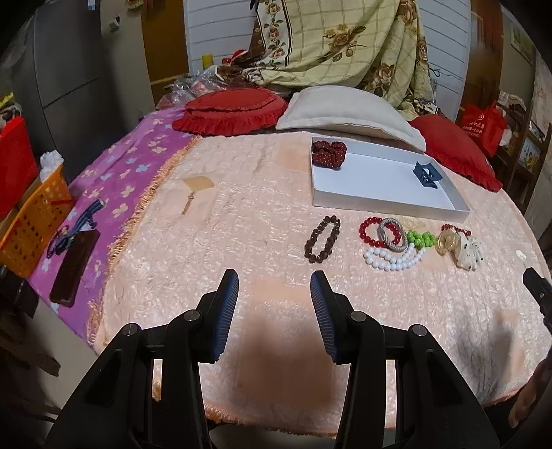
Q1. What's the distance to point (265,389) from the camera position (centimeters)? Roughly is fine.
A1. 16 centimeters

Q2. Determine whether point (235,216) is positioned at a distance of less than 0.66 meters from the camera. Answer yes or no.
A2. Yes

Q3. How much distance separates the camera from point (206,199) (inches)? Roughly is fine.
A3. 14 inches

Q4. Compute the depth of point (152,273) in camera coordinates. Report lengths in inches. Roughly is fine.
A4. 10 inches

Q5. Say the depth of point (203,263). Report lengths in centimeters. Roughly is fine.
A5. 26 centimeters

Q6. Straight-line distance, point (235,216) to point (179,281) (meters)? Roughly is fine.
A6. 0.13 meters

